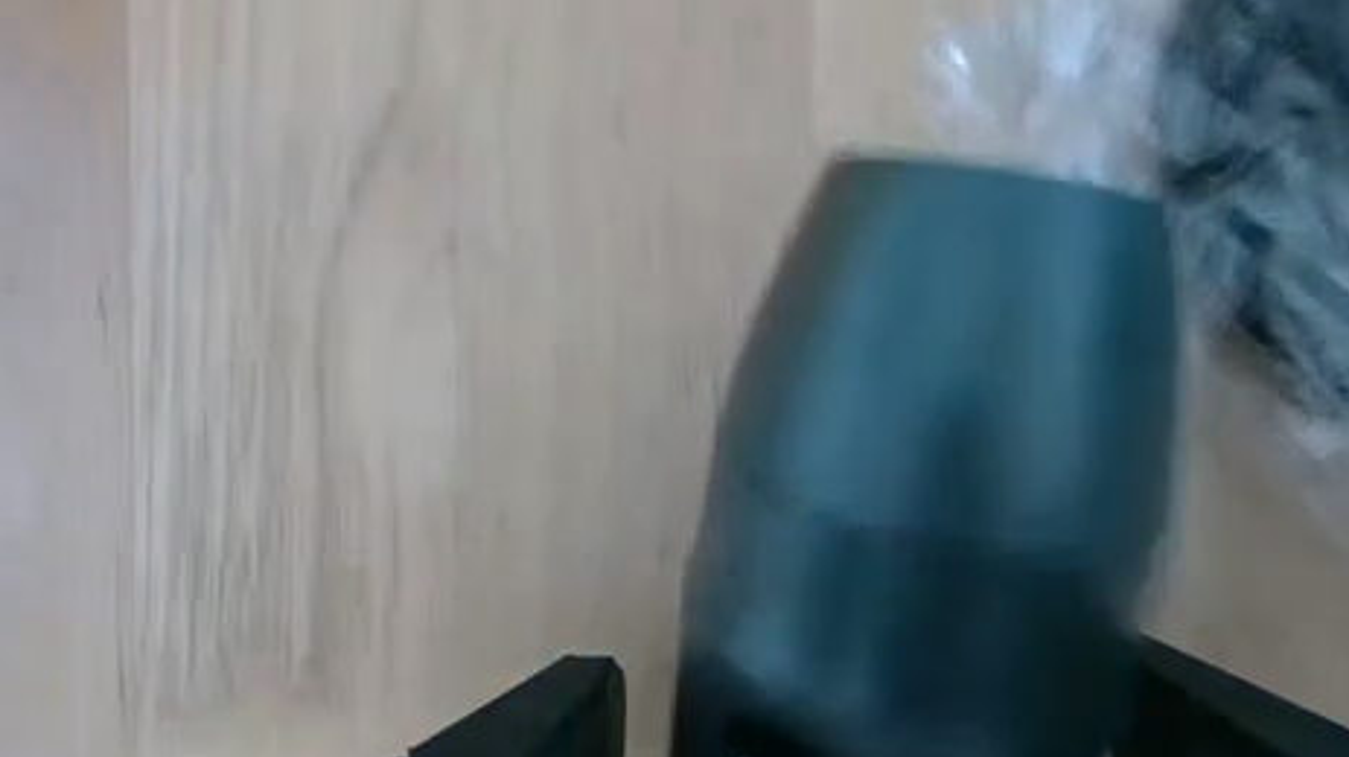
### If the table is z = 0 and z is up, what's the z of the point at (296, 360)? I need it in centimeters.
0.0 cm

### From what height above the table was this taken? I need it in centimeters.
11.5 cm

